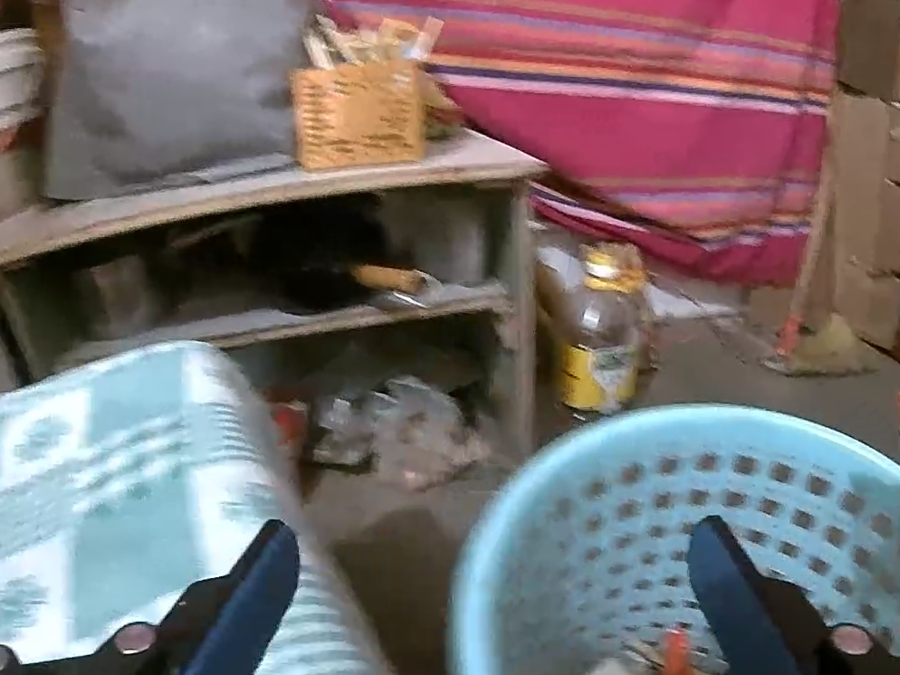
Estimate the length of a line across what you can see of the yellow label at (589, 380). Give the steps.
Physical size: about 14.8 cm
Edge pixels: (561, 380), (635, 380)
Apparent size = 635 - 561 = 74 px
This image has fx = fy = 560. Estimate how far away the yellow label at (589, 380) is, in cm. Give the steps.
Depth = focal length * physical size / apparent size = 560 * 14.8 / 74 = 112.0 cm
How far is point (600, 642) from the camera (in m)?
0.342
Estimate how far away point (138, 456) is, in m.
0.281
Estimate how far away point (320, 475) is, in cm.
96.8
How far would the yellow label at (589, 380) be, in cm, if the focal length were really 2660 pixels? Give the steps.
Depth = focal length * physical size / apparent size = 2660 * 14.8 / 74 = 532.0 cm
